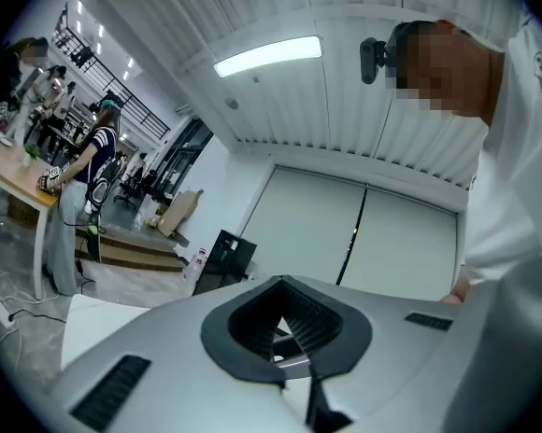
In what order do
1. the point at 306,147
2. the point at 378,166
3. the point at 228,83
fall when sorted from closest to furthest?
the point at 228,83 < the point at 378,166 < the point at 306,147

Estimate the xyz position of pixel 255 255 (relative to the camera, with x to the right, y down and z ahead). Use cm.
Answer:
(-27.2, 68.0, 243.3)

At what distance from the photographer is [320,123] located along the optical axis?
5.732 feet

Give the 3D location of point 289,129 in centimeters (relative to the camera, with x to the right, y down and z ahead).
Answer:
(29.6, -149.0, 213.4)

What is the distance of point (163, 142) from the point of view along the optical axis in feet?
18.382

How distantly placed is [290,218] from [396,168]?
2.000m

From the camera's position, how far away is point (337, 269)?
1939 millimetres

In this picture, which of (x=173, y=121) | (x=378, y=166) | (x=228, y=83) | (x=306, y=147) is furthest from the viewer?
(x=173, y=121)

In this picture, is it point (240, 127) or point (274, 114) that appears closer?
point (274, 114)

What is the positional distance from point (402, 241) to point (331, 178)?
1.614 metres

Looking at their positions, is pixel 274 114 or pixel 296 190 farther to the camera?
pixel 296 190

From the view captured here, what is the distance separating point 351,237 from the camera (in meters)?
1.992

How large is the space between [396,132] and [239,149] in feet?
10.017

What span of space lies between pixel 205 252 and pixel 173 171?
13.513 feet

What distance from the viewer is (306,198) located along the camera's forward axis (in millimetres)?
2440

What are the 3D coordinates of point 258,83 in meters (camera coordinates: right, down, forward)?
(-0.203, -1.802, 1.460)

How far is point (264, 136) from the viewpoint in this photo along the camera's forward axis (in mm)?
2583

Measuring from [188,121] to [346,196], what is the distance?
800.7 cm

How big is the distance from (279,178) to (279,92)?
1.551 m

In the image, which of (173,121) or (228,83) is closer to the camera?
(228,83)

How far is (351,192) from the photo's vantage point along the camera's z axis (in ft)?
7.148

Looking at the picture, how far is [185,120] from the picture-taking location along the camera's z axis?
567.6 centimetres

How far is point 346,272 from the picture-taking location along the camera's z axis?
1.883 metres
